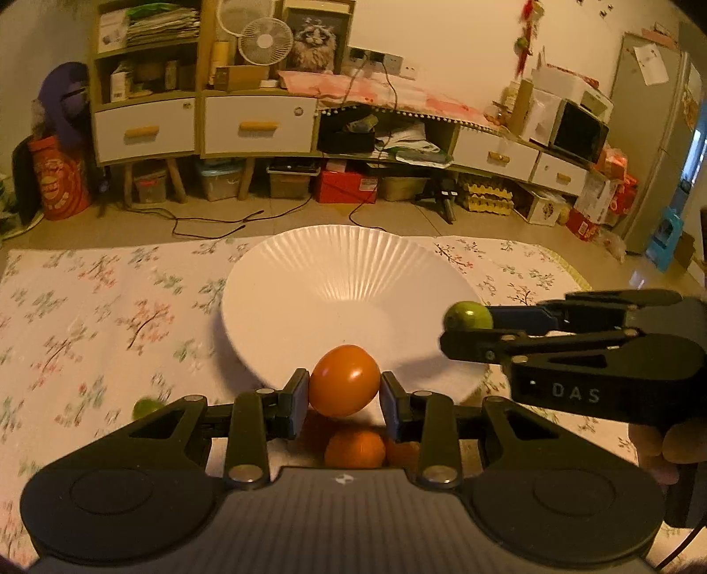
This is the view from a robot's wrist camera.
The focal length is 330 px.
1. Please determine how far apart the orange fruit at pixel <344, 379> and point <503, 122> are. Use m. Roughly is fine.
1.52
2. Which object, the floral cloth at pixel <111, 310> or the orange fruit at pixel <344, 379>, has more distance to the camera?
floral cloth
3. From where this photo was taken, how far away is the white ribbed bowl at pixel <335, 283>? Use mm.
300
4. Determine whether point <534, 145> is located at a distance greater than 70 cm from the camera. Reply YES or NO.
YES
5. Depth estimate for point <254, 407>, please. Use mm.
92
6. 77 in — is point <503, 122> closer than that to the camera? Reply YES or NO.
YES
